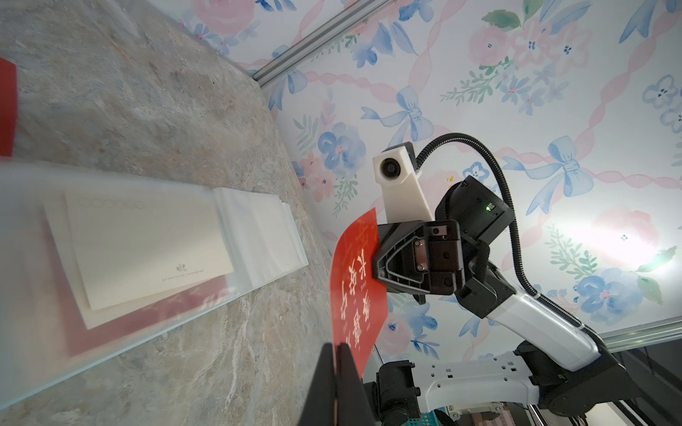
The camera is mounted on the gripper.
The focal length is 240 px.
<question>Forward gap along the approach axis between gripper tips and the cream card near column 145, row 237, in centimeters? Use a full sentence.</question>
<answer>Depth-wise, along the approach, the cream card near column 145, row 237 lies in front of the fingers by 12.8 cm.</answer>
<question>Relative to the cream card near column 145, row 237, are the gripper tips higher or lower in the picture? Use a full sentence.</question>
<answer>The gripper tips are lower in the picture.</answer>
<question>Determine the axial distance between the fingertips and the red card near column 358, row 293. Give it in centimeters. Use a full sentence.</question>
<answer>The axial distance from the jaws to the red card near column 358, row 293 is 5.4 cm.</answer>
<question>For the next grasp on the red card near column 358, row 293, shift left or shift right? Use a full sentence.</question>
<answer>With the gripper as reference, the red card near column 358, row 293 sits to the right.</answer>
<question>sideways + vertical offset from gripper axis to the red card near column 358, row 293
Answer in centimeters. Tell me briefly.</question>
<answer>Shift 1.4 cm to the right and 2.3 cm down.</answer>
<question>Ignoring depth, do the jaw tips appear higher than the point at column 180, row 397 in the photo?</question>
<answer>Yes.</answer>
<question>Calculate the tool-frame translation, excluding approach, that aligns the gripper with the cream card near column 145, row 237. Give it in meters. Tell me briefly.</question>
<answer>You'd move 0.177 m to the left and 0.028 m down.</answer>
